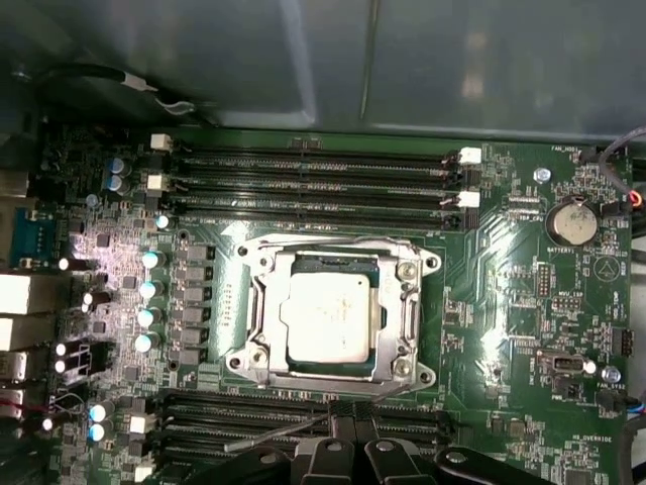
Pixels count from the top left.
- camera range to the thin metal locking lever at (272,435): 19.0 cm
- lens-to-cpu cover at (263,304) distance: 19.5 cm
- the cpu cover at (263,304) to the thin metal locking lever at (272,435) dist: 6.2 cm
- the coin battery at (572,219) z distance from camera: 18.9 cm
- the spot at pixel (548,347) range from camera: 19.2 cm
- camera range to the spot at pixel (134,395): 20.2 cm
